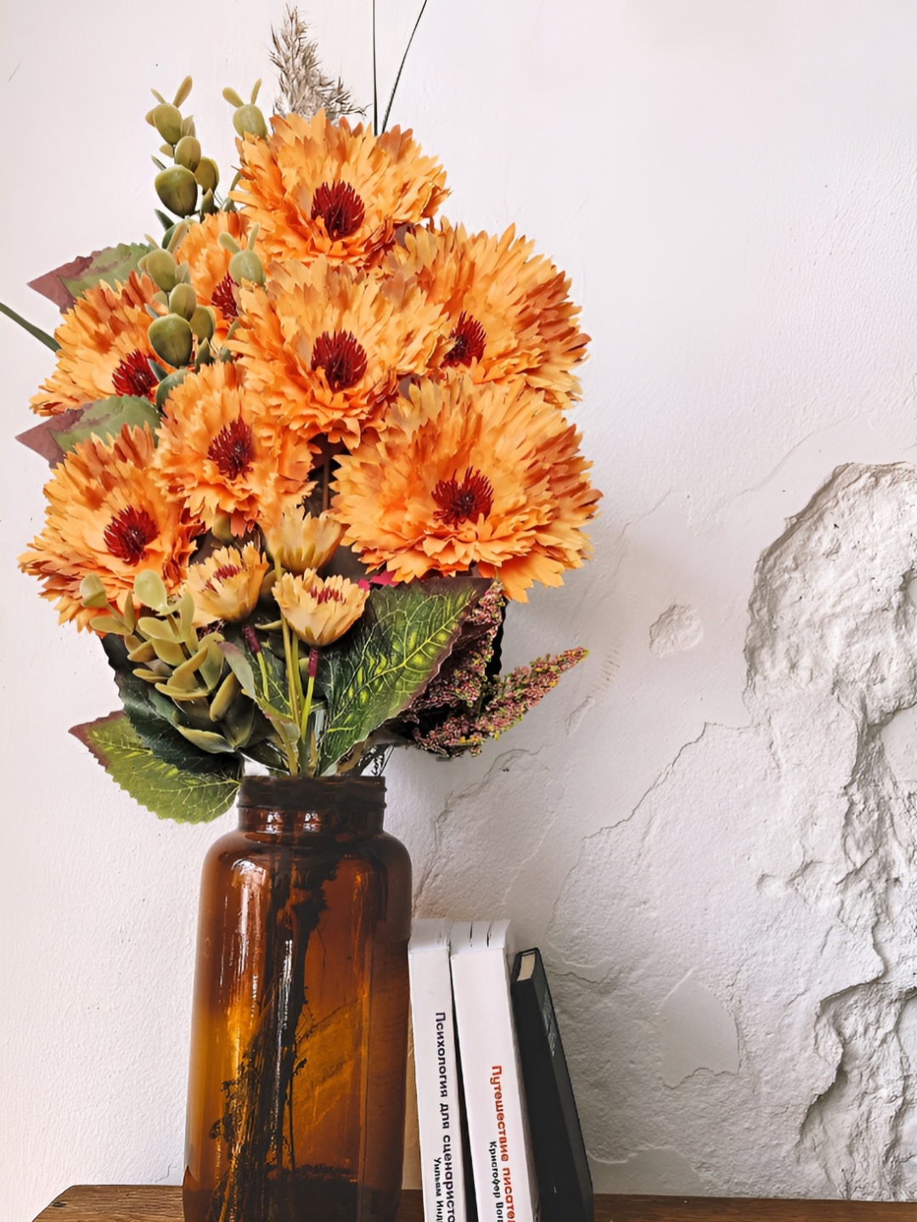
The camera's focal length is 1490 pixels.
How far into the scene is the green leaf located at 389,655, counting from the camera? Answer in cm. 84.6cm
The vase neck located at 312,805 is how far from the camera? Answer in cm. 88.2cm
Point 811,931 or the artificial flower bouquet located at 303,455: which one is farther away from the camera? point 811,931
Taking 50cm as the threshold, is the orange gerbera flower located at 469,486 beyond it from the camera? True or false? true
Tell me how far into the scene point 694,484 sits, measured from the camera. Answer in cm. 119.8cm
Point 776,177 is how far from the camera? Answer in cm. 122.6cm
